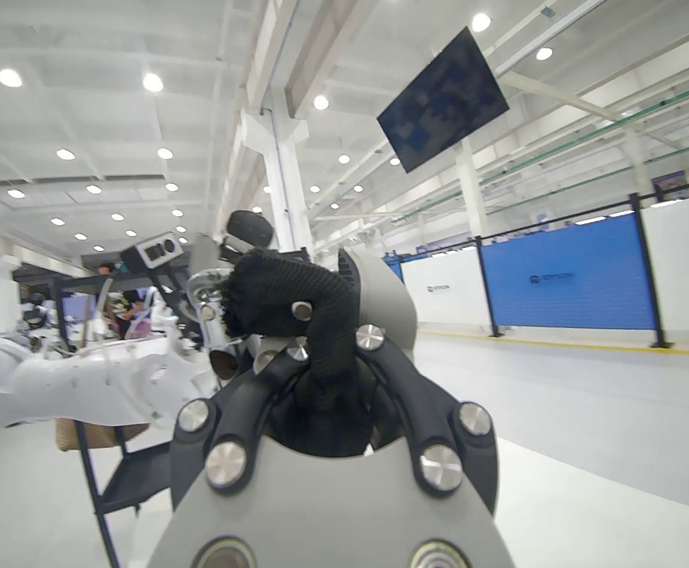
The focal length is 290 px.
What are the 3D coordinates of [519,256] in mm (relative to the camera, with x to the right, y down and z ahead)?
(1846, -284, 3029)

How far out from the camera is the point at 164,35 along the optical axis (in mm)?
2490

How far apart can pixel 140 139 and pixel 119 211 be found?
2079 mm

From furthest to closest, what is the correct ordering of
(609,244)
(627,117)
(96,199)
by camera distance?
(96,199), (627,117), (609,244)

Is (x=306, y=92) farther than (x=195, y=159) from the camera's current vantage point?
No

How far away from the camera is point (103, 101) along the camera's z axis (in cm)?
301.7

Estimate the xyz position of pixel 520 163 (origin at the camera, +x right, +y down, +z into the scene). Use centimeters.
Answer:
(291.6, -200.5, 464.9)

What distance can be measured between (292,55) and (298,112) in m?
0.610

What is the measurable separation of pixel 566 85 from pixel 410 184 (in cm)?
265.8

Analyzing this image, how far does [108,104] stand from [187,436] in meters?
4.605

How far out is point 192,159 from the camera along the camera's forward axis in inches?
177.01

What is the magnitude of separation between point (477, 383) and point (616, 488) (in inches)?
80.63

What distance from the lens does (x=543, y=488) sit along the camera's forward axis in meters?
0.393

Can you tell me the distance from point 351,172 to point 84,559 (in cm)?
546.4

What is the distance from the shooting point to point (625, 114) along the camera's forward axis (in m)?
3.475

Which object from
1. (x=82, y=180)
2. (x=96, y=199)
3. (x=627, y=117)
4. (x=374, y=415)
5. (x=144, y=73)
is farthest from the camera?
(x=96, y=199)

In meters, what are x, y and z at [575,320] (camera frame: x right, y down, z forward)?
(2.145, 0.350, 2.633)

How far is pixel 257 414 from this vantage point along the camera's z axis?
7.2cm

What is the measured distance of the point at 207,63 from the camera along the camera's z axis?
9.545ft

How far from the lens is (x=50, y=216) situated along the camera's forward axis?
4.601 meters

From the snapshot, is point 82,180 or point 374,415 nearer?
point 374,415

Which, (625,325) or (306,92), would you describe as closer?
(625,325)

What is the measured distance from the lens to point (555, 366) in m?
2.216
